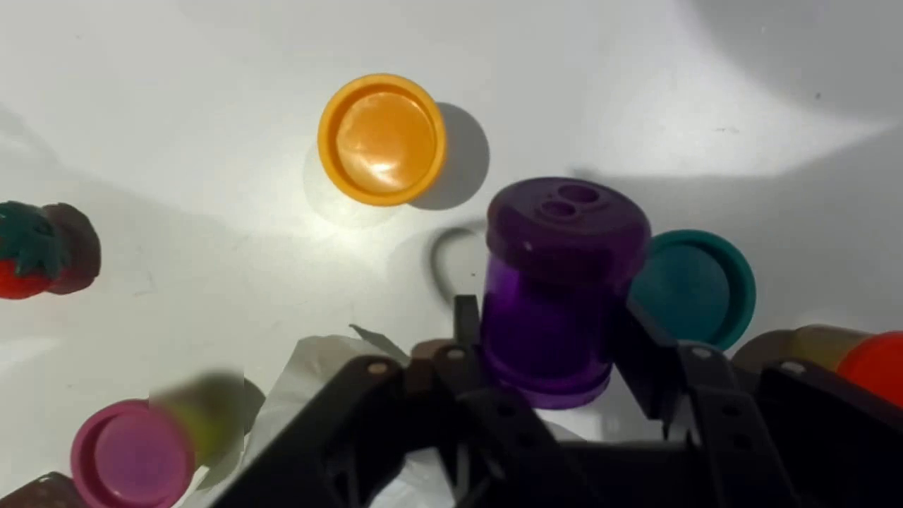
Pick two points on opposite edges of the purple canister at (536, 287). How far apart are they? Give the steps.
Actual size ≈ 3.6 cm
Edge pixels: (486, 275), (616, 308)
Apparent size = sqrt((616 - 486)^2 + (308 - 275)^2) = 134 px
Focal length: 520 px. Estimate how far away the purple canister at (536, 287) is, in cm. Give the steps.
Distance from the camera = focal length * actual size / apparent size = 520 * 3.6 / 134 = 14.0 cm
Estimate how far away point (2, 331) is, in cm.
27.5
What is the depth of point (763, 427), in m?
0.092
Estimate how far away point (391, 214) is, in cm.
25.8
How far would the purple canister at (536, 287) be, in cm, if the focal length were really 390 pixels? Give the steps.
Distance from the camera = focal length * actual size / apparent size = 390 * 3.6 / 134 = 10.5 cm
